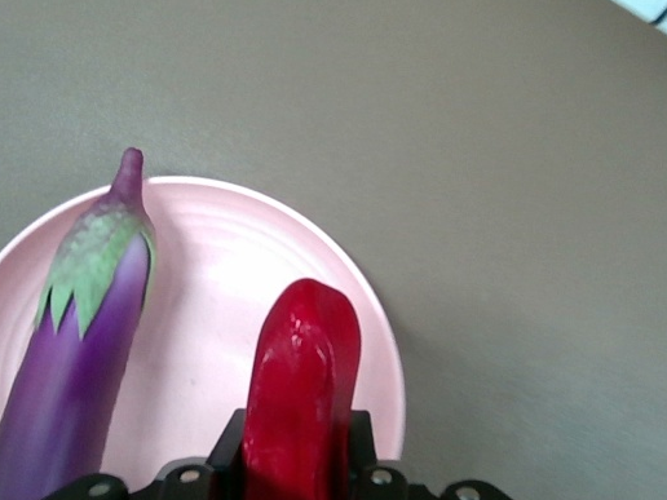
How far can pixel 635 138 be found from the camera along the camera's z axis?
0.820 feet

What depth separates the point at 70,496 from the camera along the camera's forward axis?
0.105m

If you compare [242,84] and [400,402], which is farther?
[242,84]

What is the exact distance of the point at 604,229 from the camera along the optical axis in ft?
0.808

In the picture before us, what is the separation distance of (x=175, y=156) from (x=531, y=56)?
0.182 metres

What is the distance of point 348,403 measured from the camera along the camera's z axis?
0.436 ft

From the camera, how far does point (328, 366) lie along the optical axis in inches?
4.86

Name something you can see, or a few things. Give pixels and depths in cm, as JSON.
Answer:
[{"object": "held chili", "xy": [295, 393], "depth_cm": 12.2}, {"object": "purple eggplant", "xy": [75, 354], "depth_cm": 17.8}]

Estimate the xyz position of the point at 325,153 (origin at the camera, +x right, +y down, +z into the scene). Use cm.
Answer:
(-0.4, -4.6, 24.3)

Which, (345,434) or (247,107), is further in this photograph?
(247,107)

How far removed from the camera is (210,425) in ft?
0.748

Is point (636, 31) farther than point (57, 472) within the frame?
Yes

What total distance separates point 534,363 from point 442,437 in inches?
2.24

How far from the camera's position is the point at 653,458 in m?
0.240

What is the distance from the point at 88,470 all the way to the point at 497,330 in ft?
0.611

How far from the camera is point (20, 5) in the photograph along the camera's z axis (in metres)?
0.244

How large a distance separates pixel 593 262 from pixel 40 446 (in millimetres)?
251

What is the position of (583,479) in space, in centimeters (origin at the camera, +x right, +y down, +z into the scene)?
(12.1, 11.2, 23.8)
